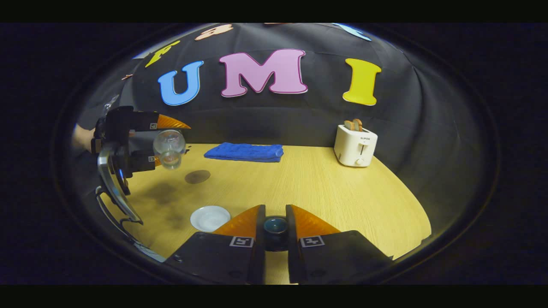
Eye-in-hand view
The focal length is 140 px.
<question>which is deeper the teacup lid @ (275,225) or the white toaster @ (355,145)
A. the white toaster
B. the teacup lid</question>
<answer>A. the white toaster</answer>
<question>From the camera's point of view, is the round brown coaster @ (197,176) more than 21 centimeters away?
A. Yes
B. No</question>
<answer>A. Yes</answer>
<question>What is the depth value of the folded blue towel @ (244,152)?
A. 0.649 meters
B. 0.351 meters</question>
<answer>A. 0.649 meters</answer>
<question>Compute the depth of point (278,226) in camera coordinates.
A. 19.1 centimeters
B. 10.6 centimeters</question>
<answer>B. 10.6 centimeters</answer>
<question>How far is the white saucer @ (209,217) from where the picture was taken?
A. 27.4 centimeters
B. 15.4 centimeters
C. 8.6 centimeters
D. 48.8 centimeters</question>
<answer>A. 27.4 centimeters</answer>
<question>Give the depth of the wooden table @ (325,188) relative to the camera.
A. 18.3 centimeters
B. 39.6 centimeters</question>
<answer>B. 39.6 centimeters</answer>
